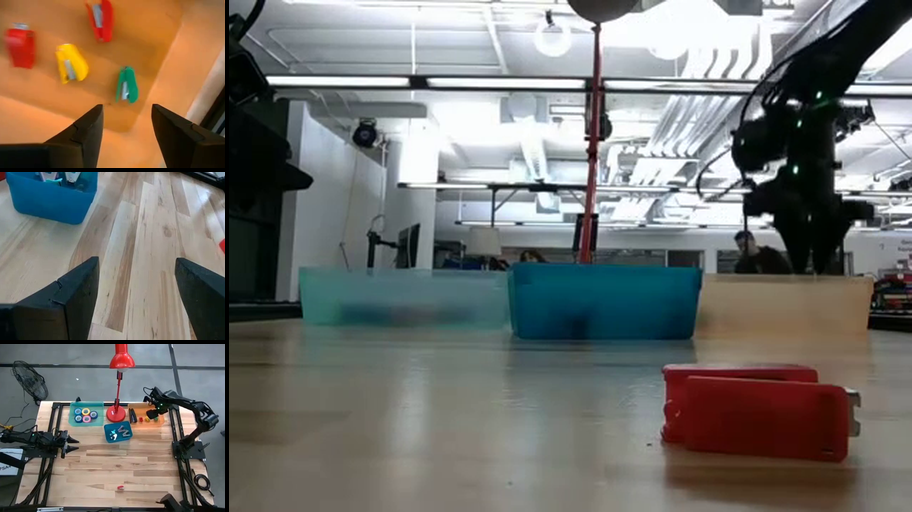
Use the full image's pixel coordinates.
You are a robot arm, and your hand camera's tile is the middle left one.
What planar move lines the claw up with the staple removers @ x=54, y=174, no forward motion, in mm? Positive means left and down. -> (+142, -41)
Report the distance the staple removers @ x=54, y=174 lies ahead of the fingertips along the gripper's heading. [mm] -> 299
